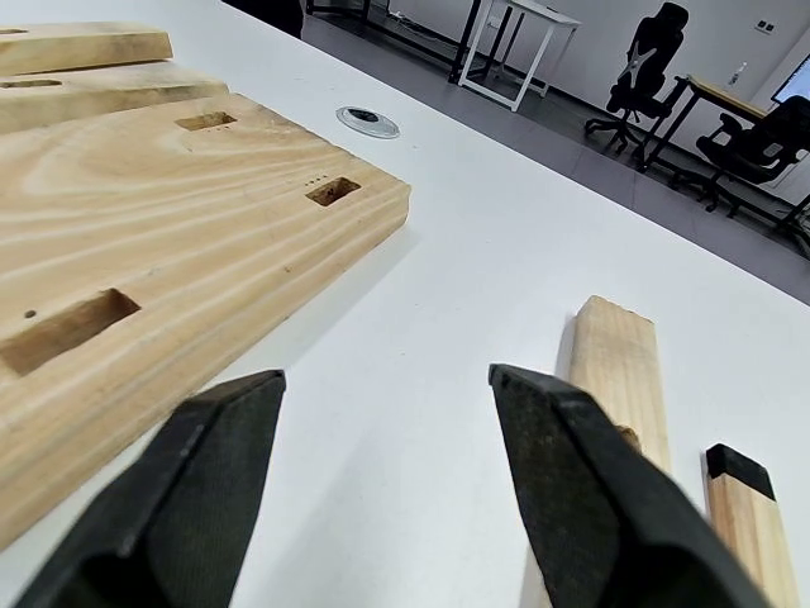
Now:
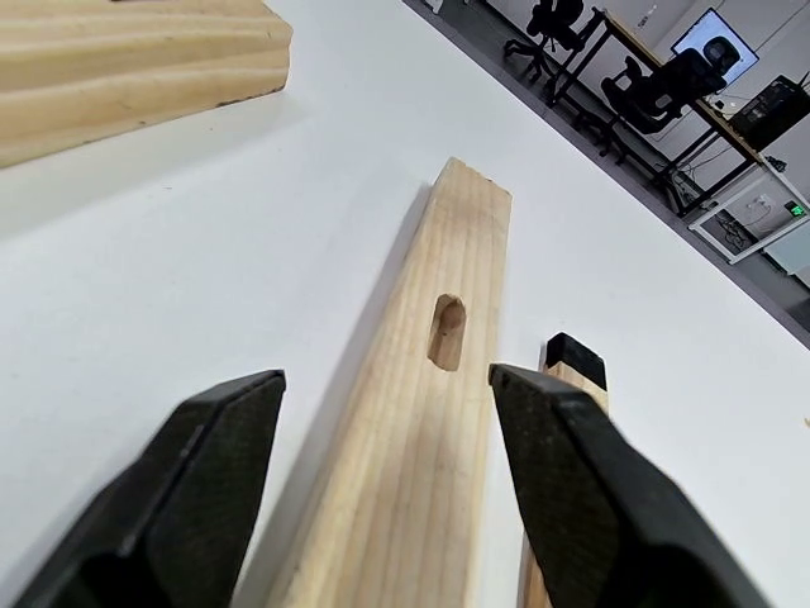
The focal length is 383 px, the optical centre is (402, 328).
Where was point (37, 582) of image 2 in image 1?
on the gripper
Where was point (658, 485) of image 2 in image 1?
on the gripper
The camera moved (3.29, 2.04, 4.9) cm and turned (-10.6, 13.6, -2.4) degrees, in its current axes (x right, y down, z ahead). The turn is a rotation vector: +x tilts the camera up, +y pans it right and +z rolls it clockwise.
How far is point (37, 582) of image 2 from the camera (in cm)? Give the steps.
In image 1: it moves with the camera, so can't triangulate
Estimated depth ≈ 4.6 cm
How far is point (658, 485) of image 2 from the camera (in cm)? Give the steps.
In image 1: it moves with the camera, so can't triangulate
Estimated depth ≈ 5.7 cm
